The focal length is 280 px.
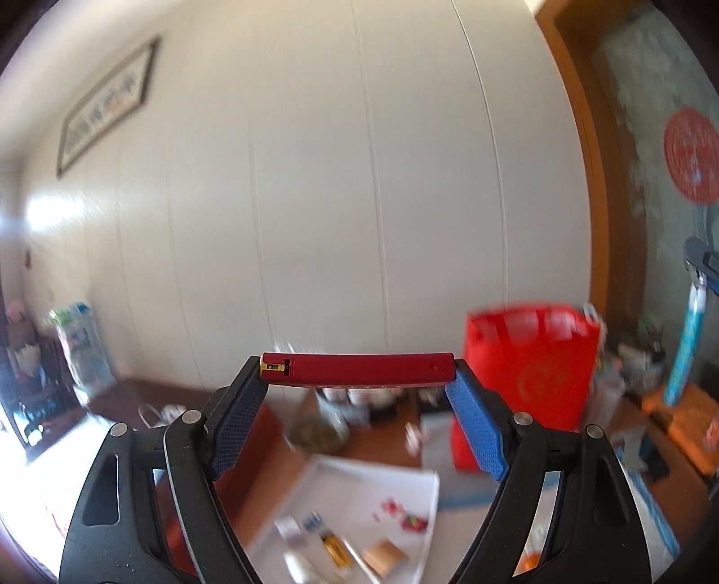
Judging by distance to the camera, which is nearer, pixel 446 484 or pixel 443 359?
pixel 443 359

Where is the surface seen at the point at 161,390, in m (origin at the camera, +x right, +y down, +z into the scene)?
(-0.853, 0.423, 0.939)

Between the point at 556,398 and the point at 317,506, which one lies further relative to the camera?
the point at 317,506

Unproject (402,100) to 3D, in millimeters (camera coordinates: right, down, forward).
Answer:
(145, -605, 705)

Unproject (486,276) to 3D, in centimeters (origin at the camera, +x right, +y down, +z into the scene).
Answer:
(40.6, -5.5, 79.7)

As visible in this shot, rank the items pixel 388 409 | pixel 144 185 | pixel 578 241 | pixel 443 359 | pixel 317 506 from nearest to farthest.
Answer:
pixel 443 359 < pixel 317 506 < pixel 388 409 < pixel 578 241 < pixel 144 185

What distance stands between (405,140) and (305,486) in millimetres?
919

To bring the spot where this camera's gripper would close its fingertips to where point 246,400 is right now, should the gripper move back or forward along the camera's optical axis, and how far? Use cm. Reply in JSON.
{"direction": "back", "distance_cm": 4.1}

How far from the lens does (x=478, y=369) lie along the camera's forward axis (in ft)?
1.272

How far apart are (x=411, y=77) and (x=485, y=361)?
0.856m

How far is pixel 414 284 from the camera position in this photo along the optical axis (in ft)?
2.715

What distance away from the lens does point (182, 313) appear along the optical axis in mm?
946

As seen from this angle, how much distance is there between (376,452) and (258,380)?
0.552 m

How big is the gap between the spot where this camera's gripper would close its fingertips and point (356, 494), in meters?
0.456

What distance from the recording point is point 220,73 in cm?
72.4

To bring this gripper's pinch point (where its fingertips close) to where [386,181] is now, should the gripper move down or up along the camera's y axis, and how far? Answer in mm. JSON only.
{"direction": "up", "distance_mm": 368}

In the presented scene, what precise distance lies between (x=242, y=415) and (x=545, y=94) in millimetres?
1182

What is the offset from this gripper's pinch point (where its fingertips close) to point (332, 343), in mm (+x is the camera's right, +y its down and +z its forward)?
(-78, 127, 767)

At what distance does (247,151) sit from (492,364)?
91.5 cm

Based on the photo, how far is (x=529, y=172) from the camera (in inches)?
27.79

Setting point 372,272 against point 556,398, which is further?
point 372,272

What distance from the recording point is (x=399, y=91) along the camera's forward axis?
2.293ft

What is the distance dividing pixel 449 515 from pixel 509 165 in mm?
929

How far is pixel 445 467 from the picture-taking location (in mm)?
469

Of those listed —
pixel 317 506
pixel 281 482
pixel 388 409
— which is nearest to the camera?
pixel 317 506

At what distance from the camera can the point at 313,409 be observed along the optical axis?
0.732m

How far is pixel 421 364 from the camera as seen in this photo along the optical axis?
10.3 cm
